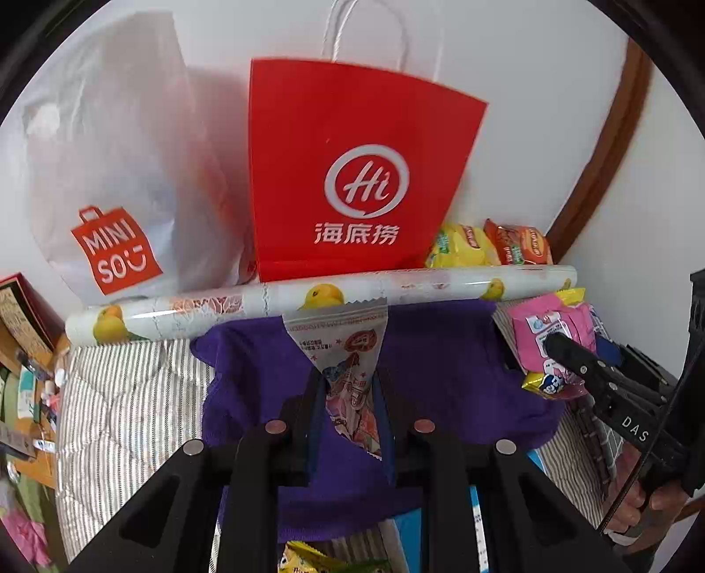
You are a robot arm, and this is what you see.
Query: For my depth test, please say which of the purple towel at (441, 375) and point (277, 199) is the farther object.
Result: It's the purple towel at (441, 375).
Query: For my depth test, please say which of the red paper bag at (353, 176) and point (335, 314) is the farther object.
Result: It's the red paper bag at (353, 176).
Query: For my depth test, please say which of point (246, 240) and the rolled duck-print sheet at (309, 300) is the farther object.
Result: It's point (246, 240).
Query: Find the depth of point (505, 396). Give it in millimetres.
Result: 272 millimetres or so.
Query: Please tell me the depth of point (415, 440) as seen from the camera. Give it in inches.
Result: It's 2.7 inches away.
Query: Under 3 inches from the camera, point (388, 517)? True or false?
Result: False.
